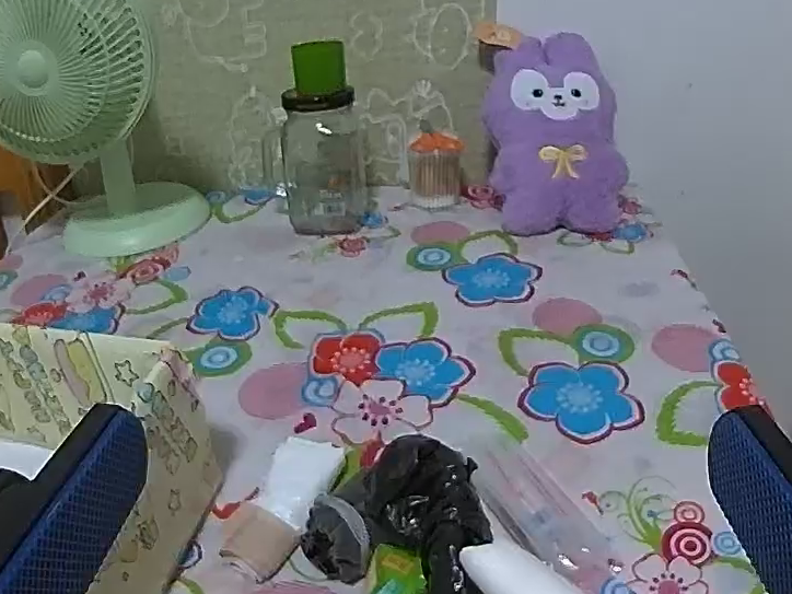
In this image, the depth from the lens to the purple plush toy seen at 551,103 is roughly 66.0 cm.
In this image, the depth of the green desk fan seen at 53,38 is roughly 52.0 cm.
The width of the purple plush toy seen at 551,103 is 12.1 cm.
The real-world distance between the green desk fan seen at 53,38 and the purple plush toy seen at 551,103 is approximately 48.1 cm.
